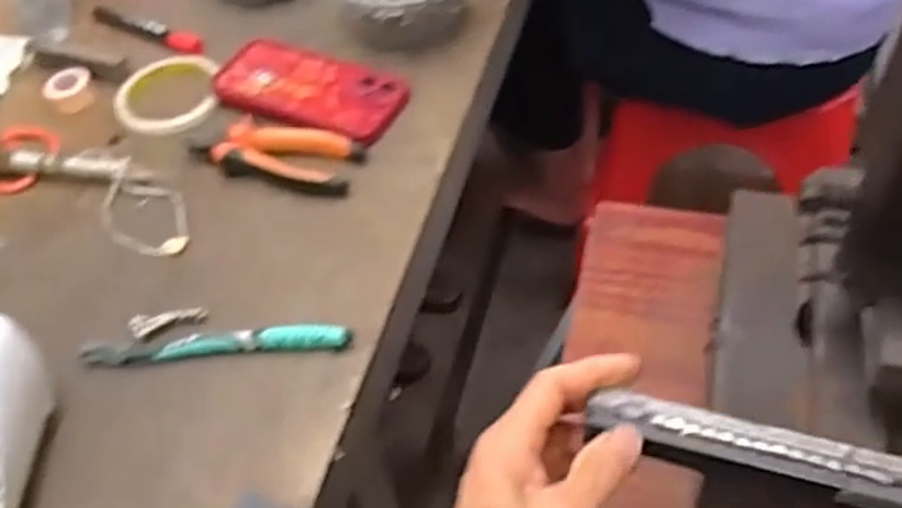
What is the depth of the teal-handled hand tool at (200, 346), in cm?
56.7
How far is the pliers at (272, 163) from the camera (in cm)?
66.6
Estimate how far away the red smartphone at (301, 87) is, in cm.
71.5
